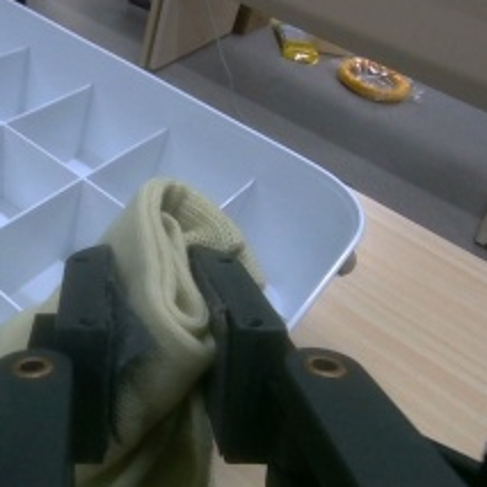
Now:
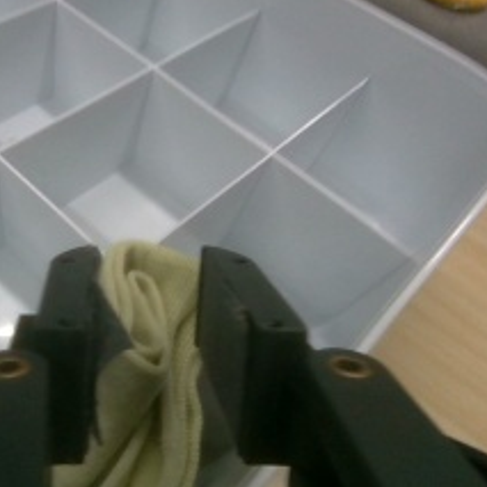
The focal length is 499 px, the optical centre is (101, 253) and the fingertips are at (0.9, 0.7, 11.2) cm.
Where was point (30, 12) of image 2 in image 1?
out of view
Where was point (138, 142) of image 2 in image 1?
[75, 238]
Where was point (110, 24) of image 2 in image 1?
[49, 142]
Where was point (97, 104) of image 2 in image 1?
[37, 209]
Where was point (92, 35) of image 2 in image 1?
[33, 152]
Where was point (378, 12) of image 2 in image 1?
[253, 130]
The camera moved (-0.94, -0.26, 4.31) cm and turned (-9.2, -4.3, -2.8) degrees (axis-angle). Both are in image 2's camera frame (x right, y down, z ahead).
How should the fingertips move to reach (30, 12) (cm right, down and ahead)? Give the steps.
In image 1: out of view, so can't triangulate
Depth by eye ≈ 22.3 cm
Right of the camera = (x - centre x) · depth / focal length = (30 - 101) · 22.3 / 499 = -3.2 cm
Down from the camera = (y - centre y) · depth / focal length = (12 - 253) · 22.3 / 499 = -10.8 cm
From the fingertips = (right, down, depth) - fingertips = (-3.2, -10.8, 22.3) - (0.9, 0.7, 11.2) = (-4.1, -11.5, 11.1) cm
Between the fingers? no
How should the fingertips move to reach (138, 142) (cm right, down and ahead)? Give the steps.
In image 1: (75, 238)
Lens distortion: small
Without the rotation = (75, 238) rotated by (9.2, 4.3, 2.8) degrees = (115, 156)
Disparity in x = 115 - 138 = -23 px
Pixels from centre = 115 - 101 = 14 px
Depth = (focal length · move right - pixels from centre · move ahead) / disparity = (499 · (-0.94) - 14 · 4.31) / (-23) = (-469.06 - 60.34) / (-23) = -529.4 / (-23) = 23.0 cm
Right of the camera = (x - centre x) · depth / focal length = (138 - 101) · 23.0 / 499 = 1.7 cm
Down from the camera = (y - centre y) · depth / focal length = (142 - 253) · 23.0 / 499 = -5.1 cm
From the fingertips = (right, down, depth) - fingertips = (1.7, -5.1, 23.0) - (0.9, 0.7, 11.2) = (0.8, -5.8, 11.8) cm
Between the fingers? no
